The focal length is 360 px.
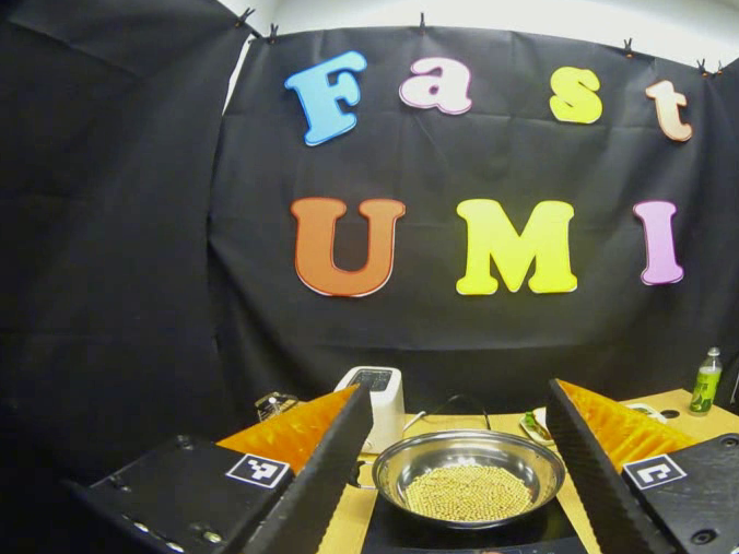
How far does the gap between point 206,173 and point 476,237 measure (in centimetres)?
82.3

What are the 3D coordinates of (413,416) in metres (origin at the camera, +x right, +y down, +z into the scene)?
(0.089, 0.405, 0.822)

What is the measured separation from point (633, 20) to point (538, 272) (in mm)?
1282

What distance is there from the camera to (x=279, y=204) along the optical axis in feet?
3.192

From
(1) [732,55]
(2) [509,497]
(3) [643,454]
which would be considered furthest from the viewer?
(1) [732,55]

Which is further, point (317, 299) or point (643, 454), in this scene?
point (317, 299)

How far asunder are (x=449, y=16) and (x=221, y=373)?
159.7 centimetres

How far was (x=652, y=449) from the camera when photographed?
67 mm

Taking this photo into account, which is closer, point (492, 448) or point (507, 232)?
point (492, 448)

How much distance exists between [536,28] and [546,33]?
0.044m

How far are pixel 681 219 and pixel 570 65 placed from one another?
66.2cm

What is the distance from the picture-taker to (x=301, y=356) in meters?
0.960

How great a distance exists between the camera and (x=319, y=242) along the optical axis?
0.941 metres

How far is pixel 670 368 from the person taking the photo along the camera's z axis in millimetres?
678

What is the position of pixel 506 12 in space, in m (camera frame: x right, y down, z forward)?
(0.432, -1.125, 0.874)

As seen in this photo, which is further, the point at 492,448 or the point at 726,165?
the point at 726,165

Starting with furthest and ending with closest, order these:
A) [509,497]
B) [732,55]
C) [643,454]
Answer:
[732,55], [509,497], [643,454]

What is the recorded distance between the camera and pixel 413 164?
898 millimetres

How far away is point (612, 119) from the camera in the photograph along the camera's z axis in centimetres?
74.8

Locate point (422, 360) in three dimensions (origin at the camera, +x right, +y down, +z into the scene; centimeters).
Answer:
(12.9, 24.9, 88.7)

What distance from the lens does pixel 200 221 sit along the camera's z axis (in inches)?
37.12

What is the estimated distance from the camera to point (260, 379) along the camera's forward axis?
98.8cm
